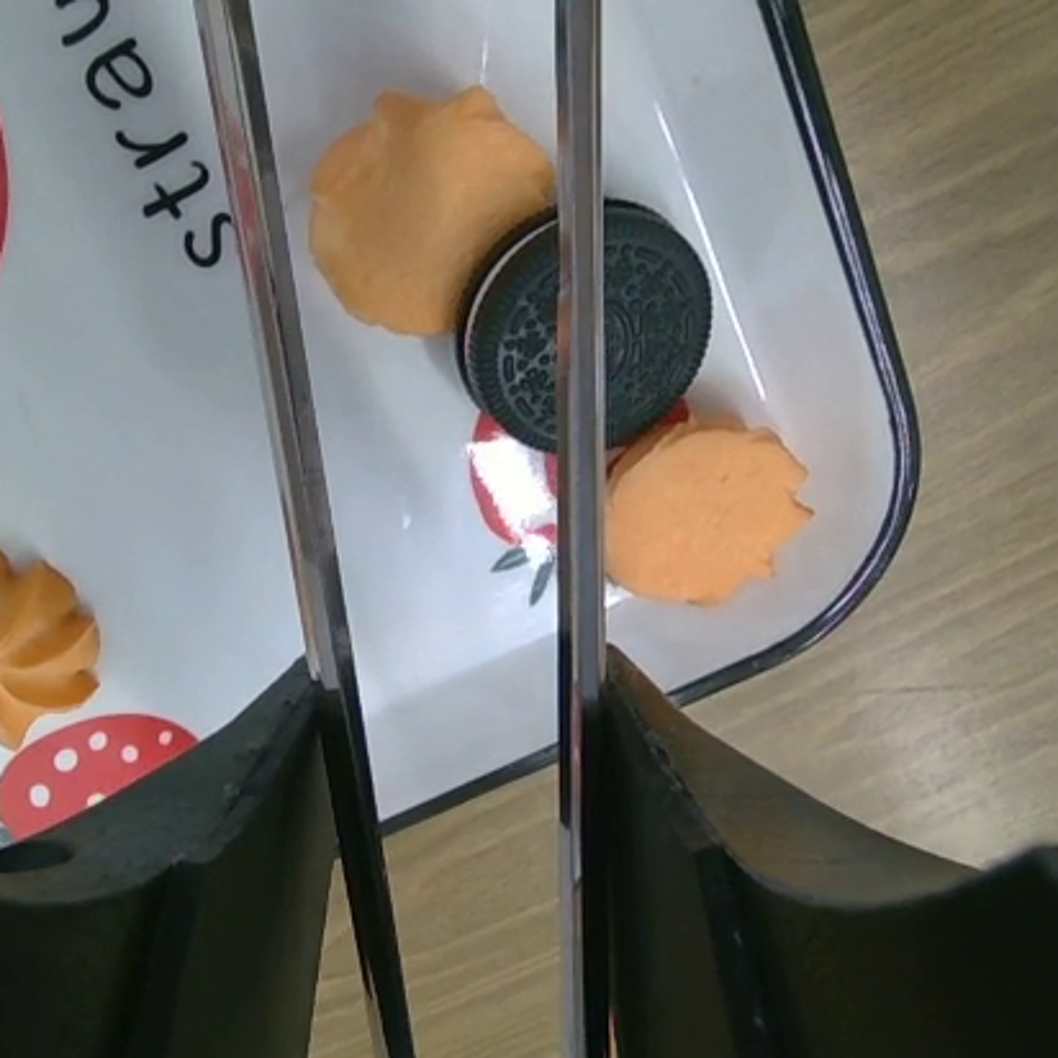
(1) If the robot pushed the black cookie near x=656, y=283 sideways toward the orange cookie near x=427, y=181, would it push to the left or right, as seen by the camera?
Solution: Left
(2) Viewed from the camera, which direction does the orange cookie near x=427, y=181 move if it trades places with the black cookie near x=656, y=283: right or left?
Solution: Right
